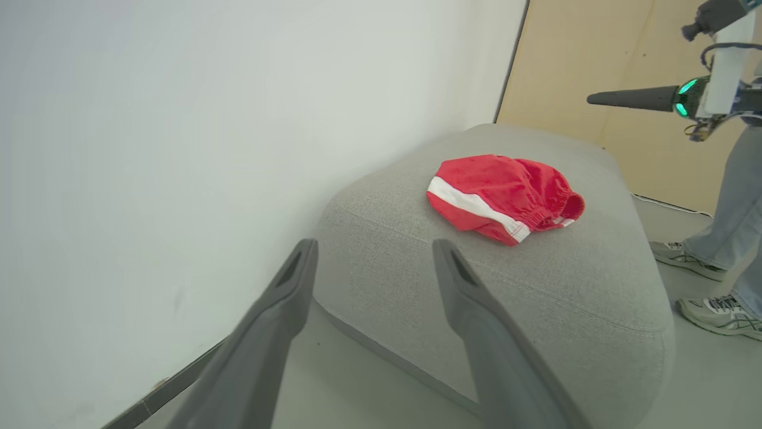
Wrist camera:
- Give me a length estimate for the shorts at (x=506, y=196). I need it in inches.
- Approximately 9in
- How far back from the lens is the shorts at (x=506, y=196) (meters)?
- Approximately 0.41m
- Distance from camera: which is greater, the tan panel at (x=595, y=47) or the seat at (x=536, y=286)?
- The tan panel
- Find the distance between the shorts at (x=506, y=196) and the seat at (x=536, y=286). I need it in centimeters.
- Approximately 13cm
